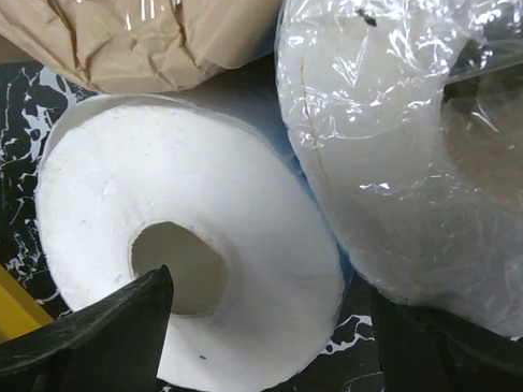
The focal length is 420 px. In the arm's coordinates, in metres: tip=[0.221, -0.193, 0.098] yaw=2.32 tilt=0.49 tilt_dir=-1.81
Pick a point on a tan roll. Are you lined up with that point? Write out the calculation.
Tan roll: at (122, 26)
Where the gripper would land: (269, 284)
Offset right in the picture ≈ -0.022 m
Offset up in the picture ≈ 0.083 m
Picture right, in the arm's axes = (cos(yaw), sin(yaw)) = (cos(2.32), sin(2.32)) = (-0.681, 0.732)
Picture up, in the arm's axes = (-sin(yaw), cos(yaw)) = (-0.732, -0.681)
Move = offset right × picture right + offset up × picture up = -0.022 × (-0.681, 0.732) + 0.083 × (-0.732, -0.681) = (-0.046, -0.073) m
Goal = tip + move = (0.221, -0.193) + (-0.046, -0.073) = (0.175, -0.266) m
Distance to move = √((-0.046)² + (-0.073)²) = 0.086 m
Lined up (within 0.02 m)? 0.086 ≥ 0.02, so no
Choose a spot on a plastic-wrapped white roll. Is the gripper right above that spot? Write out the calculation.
Plastic-wrapped white roll: at (454, 154)
Where the gripper would land: (269, 284)
Offset right in the picture ≈ 0.049 m
Offset up in the picture ≈ 0.061 m
Picture right, in the arm's axes = (cos(yaw), sin(yaw)) = (cos(2.32), sin(2.32)) = (-0.681, 0.732)
Picture up, in the arm's axes = (-sin(yaw), cos(yaw)) = (-0.732, -0.681)
Move = offset right × picture right + offset up × picture up = 0.049 × (-0.681, 0.732) + 0.061 × (-0.732, -0.681) = (-0.078, -0.006) m
Goal = tip + move = (0.221, -0.193) + (-0.078, -0.006) = (0.143, -0.199) m
Distance to move = √((-0.078)² + (-0.006)²) = 0.078 m
Lined up (within 0.02 m)? 0.078 ≥ 0.02, so no
